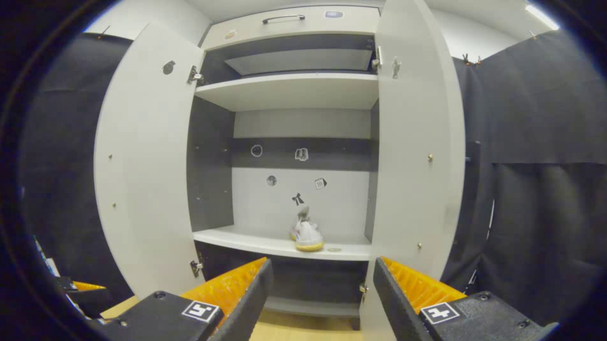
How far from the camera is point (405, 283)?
9.7 cm

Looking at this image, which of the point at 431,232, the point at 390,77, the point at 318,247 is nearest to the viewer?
the point at 431,232

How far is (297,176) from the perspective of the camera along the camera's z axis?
71.0 centimetres

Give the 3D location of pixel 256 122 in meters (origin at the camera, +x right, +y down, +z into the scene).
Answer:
(-0.180, -0.205, 0.737)

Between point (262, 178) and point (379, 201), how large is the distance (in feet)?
1.56

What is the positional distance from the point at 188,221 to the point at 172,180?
0.14 metres

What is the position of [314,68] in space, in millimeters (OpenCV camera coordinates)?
(32, -422, 651)

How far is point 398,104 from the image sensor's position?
0.26 m

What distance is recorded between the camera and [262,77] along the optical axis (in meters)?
0.45

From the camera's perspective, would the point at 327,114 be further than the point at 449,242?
Yes

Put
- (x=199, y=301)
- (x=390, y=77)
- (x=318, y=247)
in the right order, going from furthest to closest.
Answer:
1. (x=318, y=247)
2. (x=390, y=77)
3. (x=199, y=301)

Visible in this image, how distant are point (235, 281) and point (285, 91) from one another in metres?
0.53

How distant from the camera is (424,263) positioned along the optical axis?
0.15m

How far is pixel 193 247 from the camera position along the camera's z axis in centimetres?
46.1

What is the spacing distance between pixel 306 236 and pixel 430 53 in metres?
0.45

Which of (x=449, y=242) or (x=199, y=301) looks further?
(x=449, y=242)

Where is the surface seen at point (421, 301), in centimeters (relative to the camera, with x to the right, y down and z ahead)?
(6.1, 7.8, 7.2)

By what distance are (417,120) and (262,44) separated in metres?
0.52

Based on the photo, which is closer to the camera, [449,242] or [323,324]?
[449,242]

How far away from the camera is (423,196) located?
0.591 feet

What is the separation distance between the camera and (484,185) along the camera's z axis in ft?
2.42

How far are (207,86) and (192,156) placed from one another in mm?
225

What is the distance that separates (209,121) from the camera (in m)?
0.58
